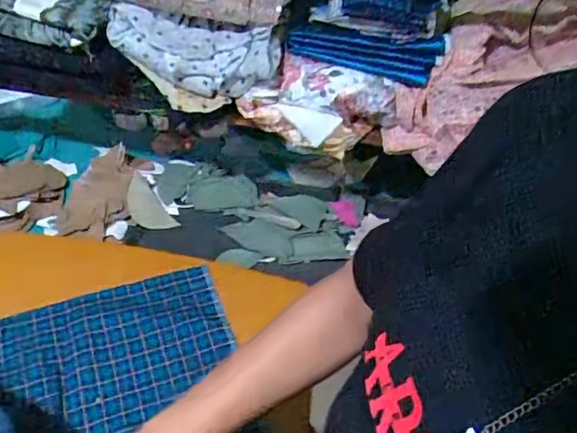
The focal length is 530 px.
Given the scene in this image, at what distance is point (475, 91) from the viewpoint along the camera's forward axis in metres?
0.634

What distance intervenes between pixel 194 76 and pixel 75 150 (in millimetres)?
428

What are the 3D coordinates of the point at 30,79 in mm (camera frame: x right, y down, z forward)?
(-342, -182, 709)

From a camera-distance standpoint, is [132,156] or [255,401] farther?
[132,156]

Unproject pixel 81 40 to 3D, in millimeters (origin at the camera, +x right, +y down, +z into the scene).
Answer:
(-251, -213, 648)

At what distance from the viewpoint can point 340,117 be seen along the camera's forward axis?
69.4cm

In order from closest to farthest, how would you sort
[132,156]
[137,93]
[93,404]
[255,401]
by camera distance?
[255,401] < [93,404] < [137,93] < [132,156]

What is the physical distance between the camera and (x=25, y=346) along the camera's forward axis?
2.115ft

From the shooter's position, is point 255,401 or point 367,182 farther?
point 367,182

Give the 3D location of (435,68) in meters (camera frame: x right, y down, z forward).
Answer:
(0.179, -0.180, 0.652)

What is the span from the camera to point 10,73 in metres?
0.697

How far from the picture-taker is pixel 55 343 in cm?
65.5

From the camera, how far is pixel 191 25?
2.125ft

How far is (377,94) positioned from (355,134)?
0.262 ft

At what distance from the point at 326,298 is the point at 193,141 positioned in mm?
707

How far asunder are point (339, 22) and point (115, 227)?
49.7 cm

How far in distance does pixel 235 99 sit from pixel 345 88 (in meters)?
0.143

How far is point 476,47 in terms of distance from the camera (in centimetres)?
65.0

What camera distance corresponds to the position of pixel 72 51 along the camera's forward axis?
658mm

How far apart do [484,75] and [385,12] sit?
146mm

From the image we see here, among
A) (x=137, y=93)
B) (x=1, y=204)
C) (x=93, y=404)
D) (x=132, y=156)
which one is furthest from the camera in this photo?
(x=132, y=156)

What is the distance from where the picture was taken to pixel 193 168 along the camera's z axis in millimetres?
973
